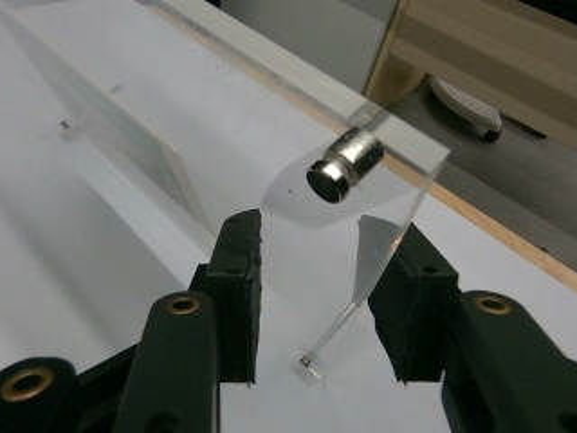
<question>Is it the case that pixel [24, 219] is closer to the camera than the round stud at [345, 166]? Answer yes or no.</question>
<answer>no</answer>
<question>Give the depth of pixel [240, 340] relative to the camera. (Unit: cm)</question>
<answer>7.8 cm</answer>
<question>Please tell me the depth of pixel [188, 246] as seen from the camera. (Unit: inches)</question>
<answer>12.2 in</answer>
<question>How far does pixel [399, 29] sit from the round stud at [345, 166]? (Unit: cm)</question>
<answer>144.7 cm</answer>
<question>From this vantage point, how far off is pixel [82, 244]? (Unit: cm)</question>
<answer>29.1 cm</answer>
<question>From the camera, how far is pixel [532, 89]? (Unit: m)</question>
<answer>1.162 m</answer>
